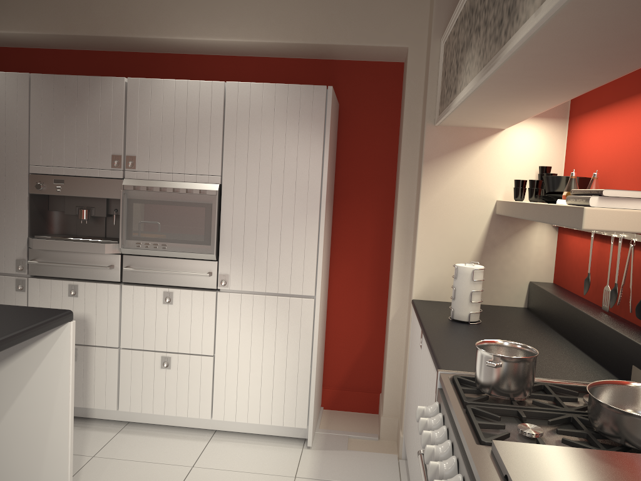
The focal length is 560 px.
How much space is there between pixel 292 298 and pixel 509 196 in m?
1.45

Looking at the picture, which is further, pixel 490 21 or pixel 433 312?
pixel 433 312

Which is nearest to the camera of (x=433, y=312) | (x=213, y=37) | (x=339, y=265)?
(x=433, y=312)

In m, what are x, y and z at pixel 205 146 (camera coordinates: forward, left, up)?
(3.42, 0.71, 0.56)

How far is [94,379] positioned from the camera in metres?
3.61

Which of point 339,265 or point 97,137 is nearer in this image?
point 97,137

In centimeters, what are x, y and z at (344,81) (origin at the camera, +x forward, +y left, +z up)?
(403, -18, 113)

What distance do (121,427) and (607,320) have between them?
3.01 metres

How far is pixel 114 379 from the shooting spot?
11.8 ft

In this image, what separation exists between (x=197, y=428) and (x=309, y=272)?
4.43ft

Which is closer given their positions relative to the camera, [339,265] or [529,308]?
[529,308]

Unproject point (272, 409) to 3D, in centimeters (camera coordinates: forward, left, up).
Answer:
(352, 30, -110)

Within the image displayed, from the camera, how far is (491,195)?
3.32 m

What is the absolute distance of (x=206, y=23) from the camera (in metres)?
3.66

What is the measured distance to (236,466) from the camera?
10.7ft

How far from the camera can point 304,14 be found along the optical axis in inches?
142

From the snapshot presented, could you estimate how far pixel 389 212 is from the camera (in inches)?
161

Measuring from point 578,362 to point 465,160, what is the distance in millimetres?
1447

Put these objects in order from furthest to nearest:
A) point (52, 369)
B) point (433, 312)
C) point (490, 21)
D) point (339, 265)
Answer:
point (339, 265) → point (433, 312) → point (52, 369) → point (490, 21)

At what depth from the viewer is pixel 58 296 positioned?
3.59 metres

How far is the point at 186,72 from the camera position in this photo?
413 centimetres

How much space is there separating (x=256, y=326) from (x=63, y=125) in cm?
175

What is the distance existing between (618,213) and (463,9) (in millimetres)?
1198
